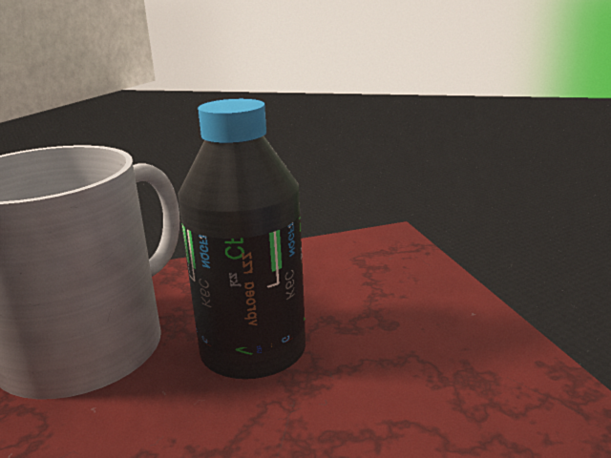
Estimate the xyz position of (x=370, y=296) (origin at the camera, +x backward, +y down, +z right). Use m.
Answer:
(-0.354, 0.042, 0.041)

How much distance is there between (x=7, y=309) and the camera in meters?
0.26

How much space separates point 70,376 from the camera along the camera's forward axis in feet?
0.90

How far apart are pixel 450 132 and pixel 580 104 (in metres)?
1.20

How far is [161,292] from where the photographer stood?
368mm

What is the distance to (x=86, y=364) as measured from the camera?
27.5 cm

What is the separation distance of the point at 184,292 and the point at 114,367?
0.291 feet

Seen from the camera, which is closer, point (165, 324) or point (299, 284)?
point (299, 284)

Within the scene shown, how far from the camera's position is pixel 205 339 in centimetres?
28.6

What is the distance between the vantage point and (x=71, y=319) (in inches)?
10.37

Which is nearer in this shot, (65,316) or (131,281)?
(65,316)

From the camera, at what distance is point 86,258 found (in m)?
0.26

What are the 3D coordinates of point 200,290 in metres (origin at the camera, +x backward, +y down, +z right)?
(-0.273, 0.029, -0.050)

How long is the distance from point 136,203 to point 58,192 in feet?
0.22

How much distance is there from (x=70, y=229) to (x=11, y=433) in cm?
9.7

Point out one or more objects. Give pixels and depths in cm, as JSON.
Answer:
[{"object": "bottle", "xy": [242, 245], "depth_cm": 25.5}]

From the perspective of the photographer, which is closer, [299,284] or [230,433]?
[230,433]

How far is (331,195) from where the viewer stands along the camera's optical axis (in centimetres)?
249.5
